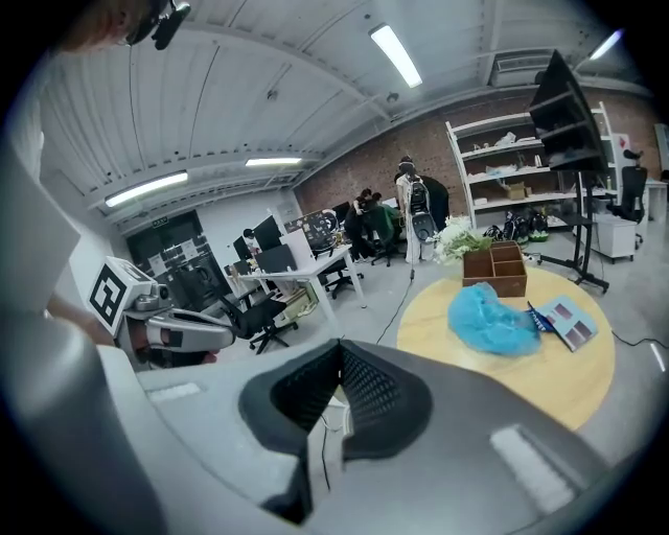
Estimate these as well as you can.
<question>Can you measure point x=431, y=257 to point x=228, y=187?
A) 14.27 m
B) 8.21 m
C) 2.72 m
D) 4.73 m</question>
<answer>D</answer>
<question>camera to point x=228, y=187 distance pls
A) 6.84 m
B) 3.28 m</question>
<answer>B</answer>
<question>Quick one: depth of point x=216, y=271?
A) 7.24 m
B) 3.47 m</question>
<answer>B</answer>
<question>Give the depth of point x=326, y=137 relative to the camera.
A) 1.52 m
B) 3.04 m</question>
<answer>B</answer>
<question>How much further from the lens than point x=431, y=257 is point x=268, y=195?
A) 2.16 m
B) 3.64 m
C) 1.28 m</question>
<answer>A</answer>
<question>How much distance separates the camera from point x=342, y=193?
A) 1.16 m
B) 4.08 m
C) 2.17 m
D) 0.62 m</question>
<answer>B</answer>
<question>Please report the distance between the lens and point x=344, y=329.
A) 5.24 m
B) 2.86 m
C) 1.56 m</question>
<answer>C</answer>
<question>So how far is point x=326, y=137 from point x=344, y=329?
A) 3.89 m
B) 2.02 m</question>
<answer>A</answer>
